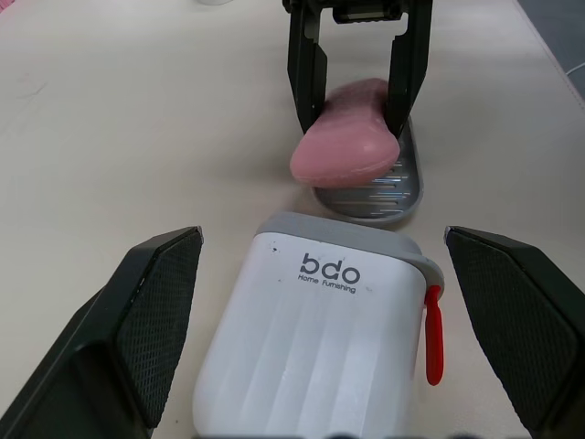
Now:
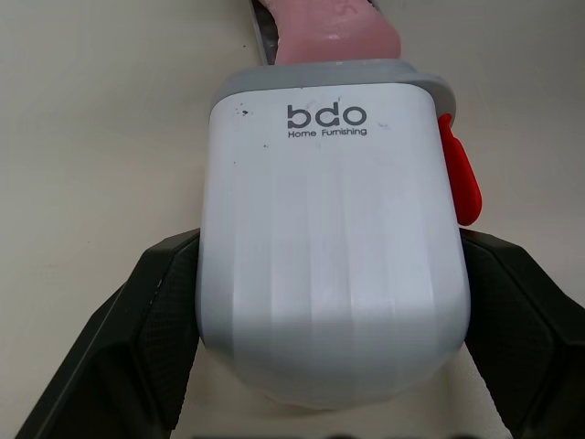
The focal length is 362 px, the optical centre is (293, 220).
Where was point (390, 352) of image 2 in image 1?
out of view
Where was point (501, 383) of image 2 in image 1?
out of view
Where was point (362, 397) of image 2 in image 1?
out of view
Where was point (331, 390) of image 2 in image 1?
out of view
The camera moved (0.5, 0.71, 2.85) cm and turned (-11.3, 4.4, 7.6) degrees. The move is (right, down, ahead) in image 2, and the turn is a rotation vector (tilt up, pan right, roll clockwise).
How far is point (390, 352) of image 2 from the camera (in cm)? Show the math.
In image 1: out of view, so can't triangulate
Depth by eye ≈ 6.6 cm
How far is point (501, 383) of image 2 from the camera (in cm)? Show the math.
In image 1: out of view, so can't triangulate
Depth by eye ≈ 7.1 cm
